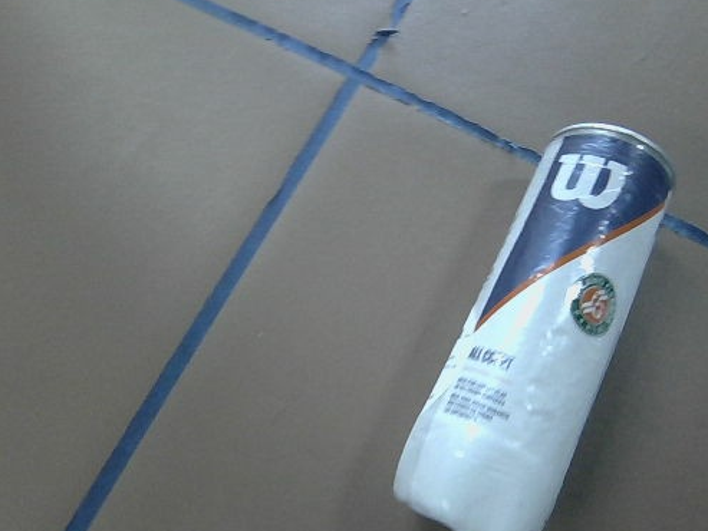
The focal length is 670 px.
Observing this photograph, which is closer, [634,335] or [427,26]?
[634,335]

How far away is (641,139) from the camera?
1.114 feet

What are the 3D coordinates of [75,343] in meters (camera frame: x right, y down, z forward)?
(-0.152, 0.043, 0.372)

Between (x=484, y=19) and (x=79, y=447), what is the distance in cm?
36.4

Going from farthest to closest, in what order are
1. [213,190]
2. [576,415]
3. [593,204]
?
[213,190]
[593,204]
[576,415]

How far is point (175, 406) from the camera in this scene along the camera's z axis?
36.1cm

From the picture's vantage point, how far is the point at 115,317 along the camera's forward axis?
37.7 cm

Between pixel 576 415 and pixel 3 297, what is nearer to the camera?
pixel 576 415

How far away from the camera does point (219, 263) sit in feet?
1.279

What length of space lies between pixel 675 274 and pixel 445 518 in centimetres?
21.4

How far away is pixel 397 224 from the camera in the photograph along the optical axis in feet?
1.314

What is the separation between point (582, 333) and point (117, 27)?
347 millimetres

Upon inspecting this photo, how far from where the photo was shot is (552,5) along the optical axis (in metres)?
0.460

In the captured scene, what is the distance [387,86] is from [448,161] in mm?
65

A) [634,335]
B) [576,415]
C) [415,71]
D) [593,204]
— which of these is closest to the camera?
[576,415]

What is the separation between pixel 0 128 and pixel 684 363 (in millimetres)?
428

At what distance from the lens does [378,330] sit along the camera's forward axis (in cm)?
37.8

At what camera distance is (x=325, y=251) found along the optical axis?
39.4cm

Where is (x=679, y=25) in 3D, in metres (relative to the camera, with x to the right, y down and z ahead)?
(0.227, -0.168, 0.457)

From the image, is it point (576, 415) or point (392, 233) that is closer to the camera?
point (576, 415)

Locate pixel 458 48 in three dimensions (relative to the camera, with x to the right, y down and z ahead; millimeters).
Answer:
(70, -145, 445)

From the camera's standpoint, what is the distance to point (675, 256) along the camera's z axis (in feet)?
1.301

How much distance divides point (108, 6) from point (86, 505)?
311 mm
